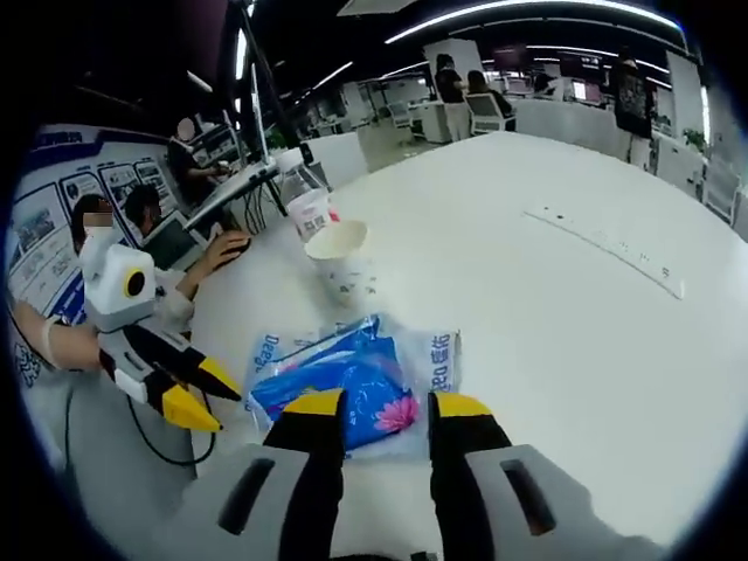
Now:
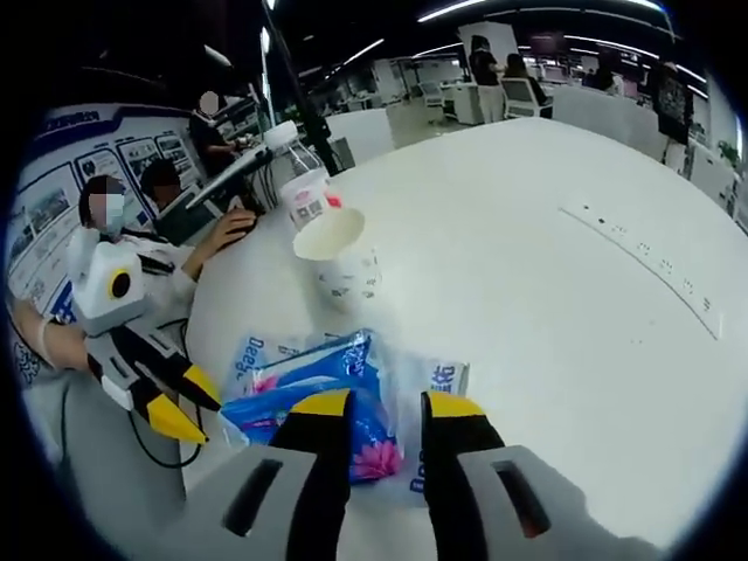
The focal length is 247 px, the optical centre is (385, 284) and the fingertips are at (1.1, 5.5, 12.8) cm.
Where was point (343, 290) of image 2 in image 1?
[349, 286]
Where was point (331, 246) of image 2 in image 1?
[342, 248]
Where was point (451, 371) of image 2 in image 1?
[447, 338]
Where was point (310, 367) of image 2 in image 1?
[326, 351]
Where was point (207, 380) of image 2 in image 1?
[224, 373]
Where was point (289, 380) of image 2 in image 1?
[309, 363]
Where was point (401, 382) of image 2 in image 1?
[408, 352]
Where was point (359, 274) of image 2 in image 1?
[364, 271]
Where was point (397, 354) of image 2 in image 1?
[401, 332]
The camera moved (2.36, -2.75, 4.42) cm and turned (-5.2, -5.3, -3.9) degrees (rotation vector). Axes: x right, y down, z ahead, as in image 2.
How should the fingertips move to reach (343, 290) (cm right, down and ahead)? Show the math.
In image 1: (349, 286)
Lens distortion: small
Without the rotation = (349, 286) rotated by (5.2, 5.3, 3.9) degrees = (373, 262)
Shift in x = 373 - 343 = 30 px
Pixels from centre = 373 - 385 = -12 px
Depth = (focal length * move right - pixels from centre * move ahead) / shift = (247 * 2.36 - (-12) * 4.42) / 30 = (582.92 - (-53.04)) / 30 = 635.96 / 30 = 21.2 cm
Right of the camera = (x - centre x) * depth / focal length = (343 - 385) * 21.2 / 247 = -3.6 cm
Down from the camera = (y - centre y) * depth / focal length = (290 - 284) * 21.2 / 247 = 0.5 cm
Offset = (right, down, depth) - fingertips = (-3.6, 0.5, 21.2) - (1.1, 5.5, 12.8) = (-4.7, -5.0, 8.4) cm
Between the fingers? no
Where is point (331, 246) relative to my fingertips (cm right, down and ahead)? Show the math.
In image 1: (342, 248)
Lens distortion: small
Without the rotation = (342, 248) rotated by (5.2, 5.3, 3.9) degrees = (368, 223)
Shift in x = 368 - 331 = 37 px
Pixels from centre = 368 - 385 = -17 px
Depth = (focal length * move right - pixels from centre * move ahead) / shift = (247 * 2.36 - (-17) * 4.42) / 37 = (582.92 - (-75.14)) / 37 = 658.06 / 37 = 17.8 cm
Right of the camera ≈ -4.0 cm
Down from the camera ≈ -2.9 cm
Offset = (right, down, depth) - fingertips = (-4.0, -2.9, 17.8) - (1.1, 5.5, 12.8) = (-5.1, -8.4, 5.0) cm
Between the fingers? no
